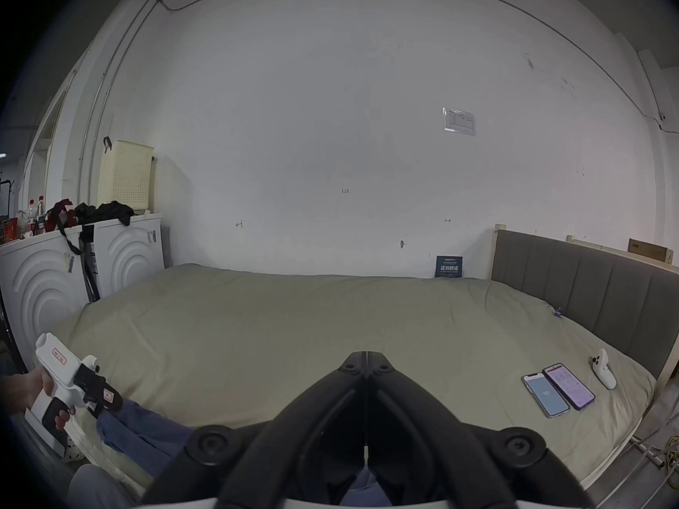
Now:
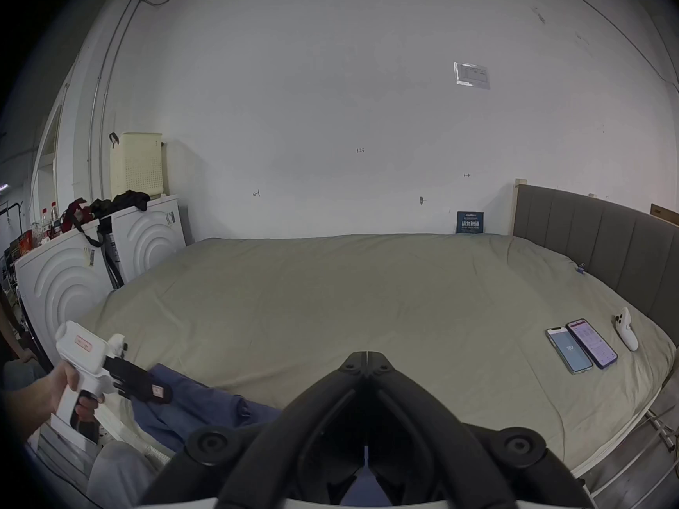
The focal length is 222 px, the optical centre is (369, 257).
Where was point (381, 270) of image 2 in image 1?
[359, 315]
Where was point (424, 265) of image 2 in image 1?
[403, 310]
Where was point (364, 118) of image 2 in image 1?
[352, 159]
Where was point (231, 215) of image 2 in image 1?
[212, 242]
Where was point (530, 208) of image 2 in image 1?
[508, 253]
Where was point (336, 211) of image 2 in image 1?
[317, 249]
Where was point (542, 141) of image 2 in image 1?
[523, 187]
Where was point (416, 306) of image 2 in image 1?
[393, 354]
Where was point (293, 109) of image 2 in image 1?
[284, 142]
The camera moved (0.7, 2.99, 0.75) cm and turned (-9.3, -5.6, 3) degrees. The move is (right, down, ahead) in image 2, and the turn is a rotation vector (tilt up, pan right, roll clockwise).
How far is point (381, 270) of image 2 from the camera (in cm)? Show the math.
In image 1: (359, 315)
Lens distortion: small
With the camera's turn undone = (359, 315) rotated by (9.3, 5.6, -3) degrees = (383, 278)
Parallax in y = 278 - 270 = 8 px, too small to triangulate
Depth ≈ 74.1 cm
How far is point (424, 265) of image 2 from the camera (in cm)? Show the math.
In image 1: (403, 310)
Lens distortion: small
With the camera's turn undone = (403, 310) rotated by (9.3, 5.6, -3) degrees = (426, 271)
Parallax in y = 271 - 265 = 6 px, too small to triangulate
Depth ≈ 76.7 cm
